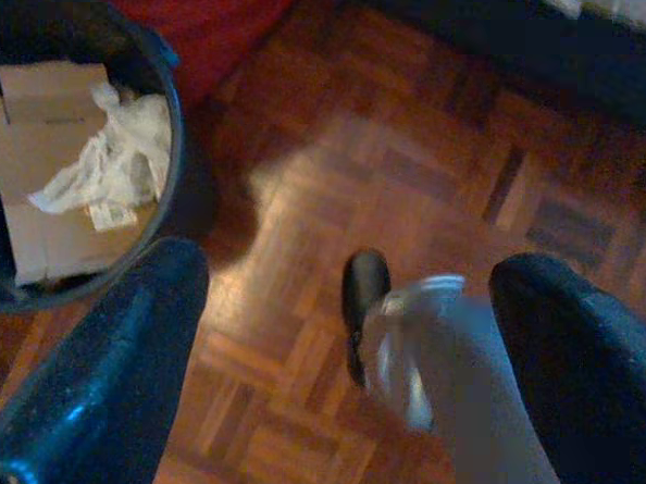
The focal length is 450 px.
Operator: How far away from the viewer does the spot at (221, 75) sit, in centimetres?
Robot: 63.6 centimetres
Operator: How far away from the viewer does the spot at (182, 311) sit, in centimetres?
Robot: 8.0 centimetres
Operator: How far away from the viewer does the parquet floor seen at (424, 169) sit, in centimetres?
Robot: 66.4 centimetres
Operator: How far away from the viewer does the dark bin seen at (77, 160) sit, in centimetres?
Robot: 50.9 centimetres
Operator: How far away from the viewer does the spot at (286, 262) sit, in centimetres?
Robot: 65.9 centimetres
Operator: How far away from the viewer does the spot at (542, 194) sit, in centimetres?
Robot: 66.8 centimetres
